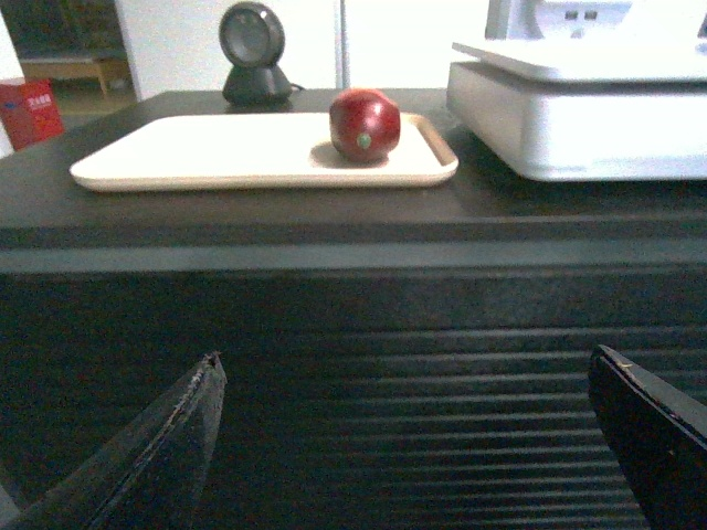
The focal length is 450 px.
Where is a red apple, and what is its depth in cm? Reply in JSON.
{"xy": [365, 124], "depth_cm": 35.3}
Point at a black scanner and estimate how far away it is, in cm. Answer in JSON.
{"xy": [255, 53], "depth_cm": 64.6}
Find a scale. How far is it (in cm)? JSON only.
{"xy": [574, 123], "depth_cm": 28.1}
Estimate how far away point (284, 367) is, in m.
0.33
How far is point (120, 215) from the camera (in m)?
0.30
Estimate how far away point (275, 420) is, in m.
0.35
